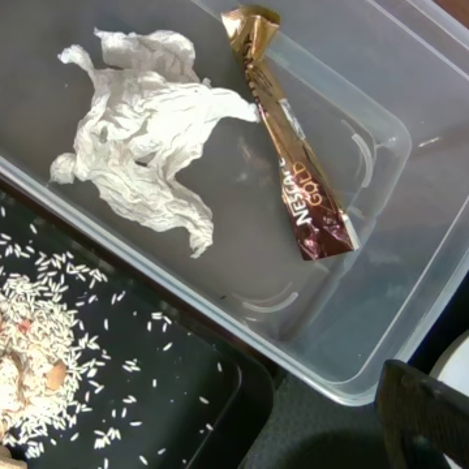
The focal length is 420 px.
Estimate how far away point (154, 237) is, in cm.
28.2
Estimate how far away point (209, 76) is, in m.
0.294
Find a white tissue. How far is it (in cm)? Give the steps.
Pixel: (146, 125)
Edge pixels: (107, 200), (192, 45)
Span in pixels = √((192 - 107)² + (200 - 45)²) = 177 px
True span ≈ 11.2 cm
Distance from the camera = focal length × true span / span in pixels = 420 × 11.2 / 177 = 26.6 cm
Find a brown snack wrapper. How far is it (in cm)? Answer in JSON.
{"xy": [323, 229], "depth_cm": 27.1}
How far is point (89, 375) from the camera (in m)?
0.275
